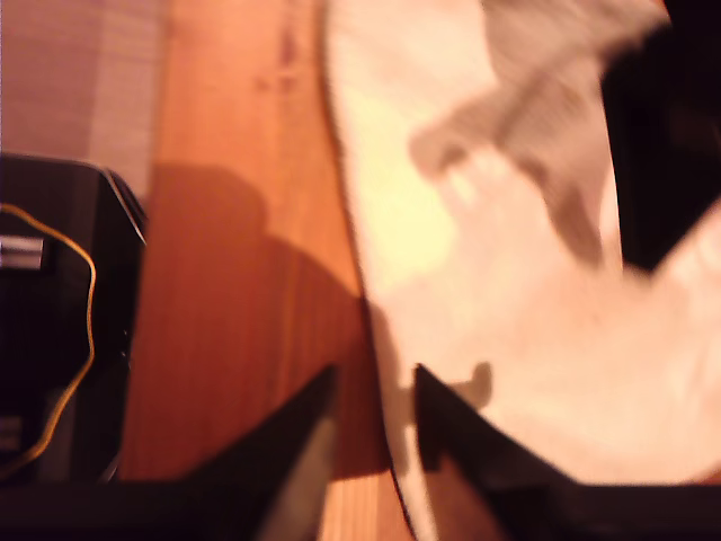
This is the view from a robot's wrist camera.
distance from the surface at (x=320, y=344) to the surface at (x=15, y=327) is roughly seventy-one centimetres
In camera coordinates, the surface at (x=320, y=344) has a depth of nineteen centimetres.
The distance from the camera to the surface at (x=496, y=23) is twenty-three centimetres.
